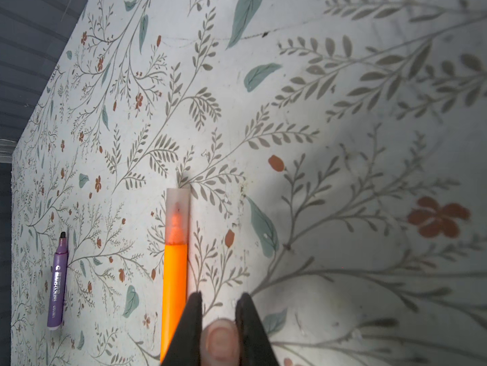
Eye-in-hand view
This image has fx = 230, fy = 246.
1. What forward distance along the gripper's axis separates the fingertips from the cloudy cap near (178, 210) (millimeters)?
63 millimeters.
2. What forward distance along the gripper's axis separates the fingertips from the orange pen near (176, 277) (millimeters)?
44 millimeters.
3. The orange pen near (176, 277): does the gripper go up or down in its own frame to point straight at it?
Down.
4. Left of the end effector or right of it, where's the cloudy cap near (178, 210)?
Left.
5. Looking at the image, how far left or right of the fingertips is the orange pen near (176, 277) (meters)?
Left: 0.028 meters.
